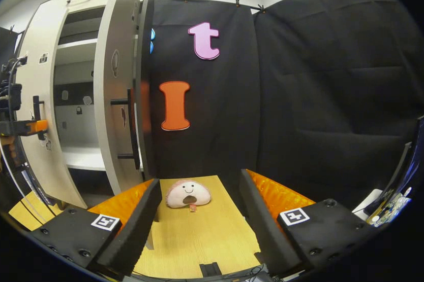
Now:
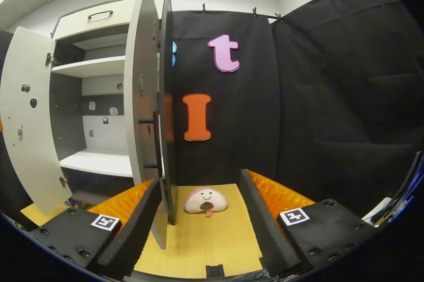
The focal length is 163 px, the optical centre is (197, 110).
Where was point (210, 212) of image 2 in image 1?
[194, 206]
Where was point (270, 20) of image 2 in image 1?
[253, 11]
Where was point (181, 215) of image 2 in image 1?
[164, 210]
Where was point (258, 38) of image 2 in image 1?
[239, 28]
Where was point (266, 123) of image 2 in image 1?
[246, 113]
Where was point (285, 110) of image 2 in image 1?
[266, 100]
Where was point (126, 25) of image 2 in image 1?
[103, 6]
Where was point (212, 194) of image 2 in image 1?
[194, 187]
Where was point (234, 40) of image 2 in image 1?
[215, 28]
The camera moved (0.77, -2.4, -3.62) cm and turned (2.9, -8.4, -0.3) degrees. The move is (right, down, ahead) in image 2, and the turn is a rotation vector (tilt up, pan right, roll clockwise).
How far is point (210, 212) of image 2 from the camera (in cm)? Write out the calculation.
Same point in image 1: (194, 206)
Lens distortion: too large to triangulate
Estimated depth ≈ 62.3 cm
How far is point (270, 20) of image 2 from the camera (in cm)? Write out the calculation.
Same point in image 1: (253, 11)
Lens distortion: too large to triangulate
Estimated depth ≈ 93.7 cm
